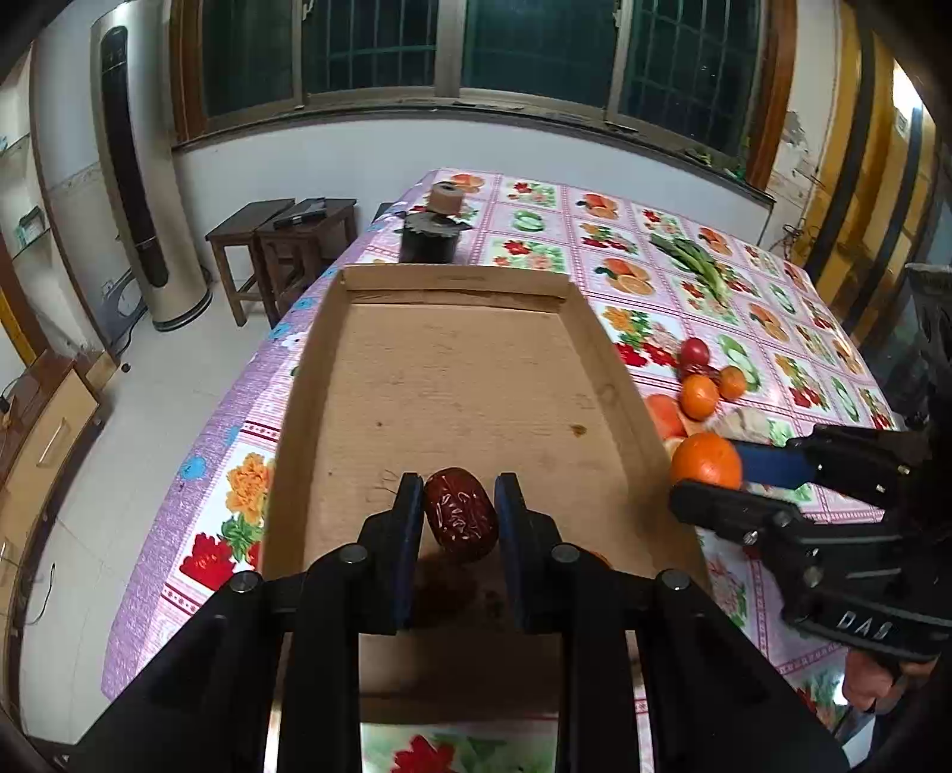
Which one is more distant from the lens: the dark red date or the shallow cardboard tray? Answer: the shallow cardboard tray
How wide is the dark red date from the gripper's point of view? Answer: 2.1 cm
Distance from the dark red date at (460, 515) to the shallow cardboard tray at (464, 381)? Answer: 15.6 cm
